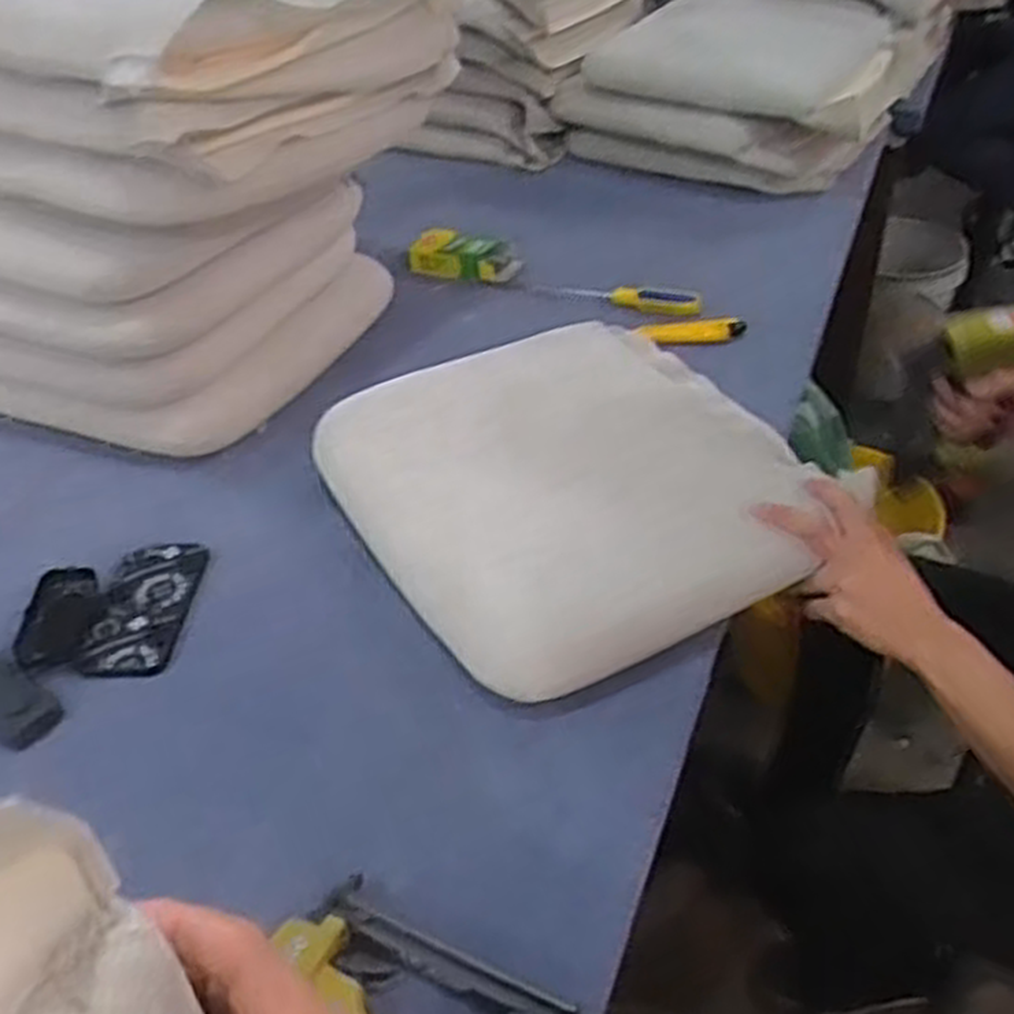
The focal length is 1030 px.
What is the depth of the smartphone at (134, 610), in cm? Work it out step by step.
Edge pixels: (170, 543), (115, 678)
Physical size across the view ≈ 13.2 cm
Apparent size = √((170 - 115)² + (678 - 543)²) = 146 px
Depth = focal length × physical size / apparent size = 1030 × 13.2 / 146 = 93.1 cm
